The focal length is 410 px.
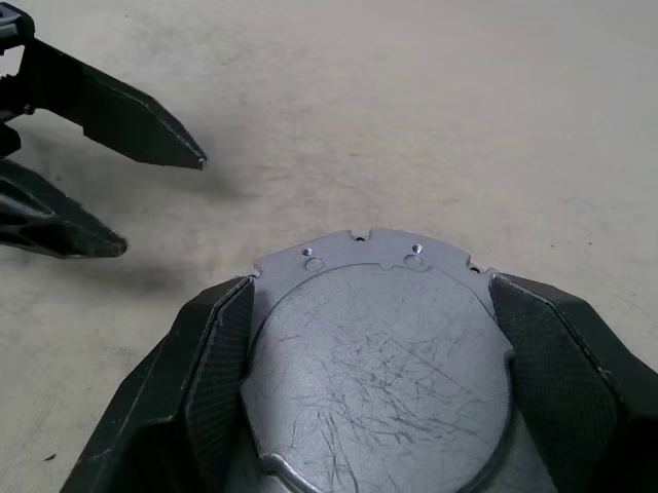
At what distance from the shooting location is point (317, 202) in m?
0.159

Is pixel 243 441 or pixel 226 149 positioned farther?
pixel 226 149

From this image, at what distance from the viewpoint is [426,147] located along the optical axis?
7.23 inches

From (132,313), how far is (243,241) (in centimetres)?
4.3

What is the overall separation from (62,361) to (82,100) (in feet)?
0.311

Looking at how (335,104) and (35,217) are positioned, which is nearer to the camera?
(35,217)

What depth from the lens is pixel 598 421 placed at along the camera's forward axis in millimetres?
60

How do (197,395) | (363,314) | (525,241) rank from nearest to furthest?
(197,395) → (363,314) → (525,241)

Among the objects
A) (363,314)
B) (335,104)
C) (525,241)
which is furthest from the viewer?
(335,104)

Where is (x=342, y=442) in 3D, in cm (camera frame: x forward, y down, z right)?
(7.4, 3.6, 0.4)

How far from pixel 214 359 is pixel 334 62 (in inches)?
8.66

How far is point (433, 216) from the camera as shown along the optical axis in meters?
0.155

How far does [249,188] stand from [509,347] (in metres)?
0.114

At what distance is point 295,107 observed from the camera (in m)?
0.207

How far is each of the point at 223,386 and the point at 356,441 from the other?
0.026m

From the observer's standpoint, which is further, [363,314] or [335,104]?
[335,104]

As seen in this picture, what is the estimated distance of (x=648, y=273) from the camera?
0.135 m

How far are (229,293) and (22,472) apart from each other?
6.8cm

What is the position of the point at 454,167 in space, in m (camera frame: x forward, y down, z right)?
(0.174, -0.034, 0.056)

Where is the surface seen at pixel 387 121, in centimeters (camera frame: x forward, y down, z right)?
(19.8, -6.2, 3.1)

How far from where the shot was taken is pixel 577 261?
0.139 m

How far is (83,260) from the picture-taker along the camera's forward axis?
0.140 m

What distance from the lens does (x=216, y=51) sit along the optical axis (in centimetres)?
25.5
